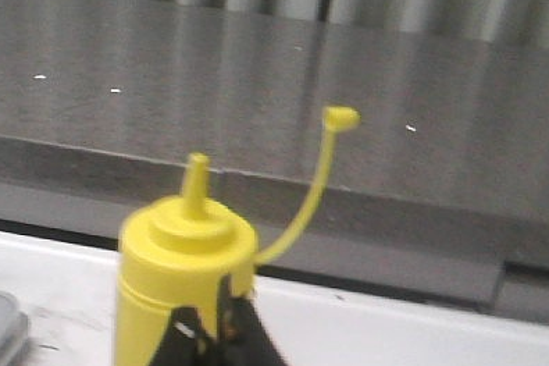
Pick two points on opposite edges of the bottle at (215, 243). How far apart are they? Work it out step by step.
True size ~ 5.4 cm
Opposite edges: (163, 199), (253, 275)
Apparent size = sqrt((253 - 163)**2 + (275 - 199)**2) = 118 px
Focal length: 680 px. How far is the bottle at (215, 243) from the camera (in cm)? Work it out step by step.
Distance from the camera = focal length * true size / apparent size = 680 * 5.4 / 118 = 31.1 cm
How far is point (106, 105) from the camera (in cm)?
65.2
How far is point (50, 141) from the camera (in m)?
0.563
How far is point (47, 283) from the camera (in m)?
0.542
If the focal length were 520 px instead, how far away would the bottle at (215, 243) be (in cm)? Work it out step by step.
Distance from the camera = focal length * true size / apparent size = 520 * 5.4 / 118 = 23.8 cm
